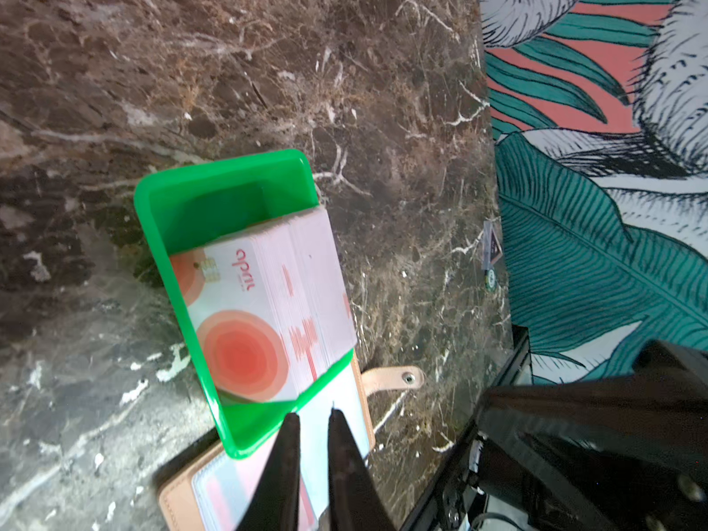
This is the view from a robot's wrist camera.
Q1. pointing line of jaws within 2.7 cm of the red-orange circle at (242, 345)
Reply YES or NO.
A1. NO

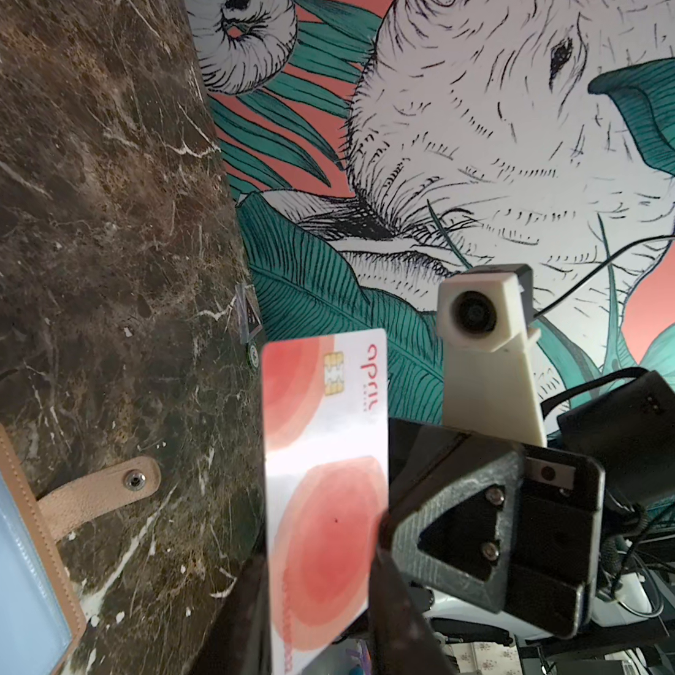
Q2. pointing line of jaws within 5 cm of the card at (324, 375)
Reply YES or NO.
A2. YES

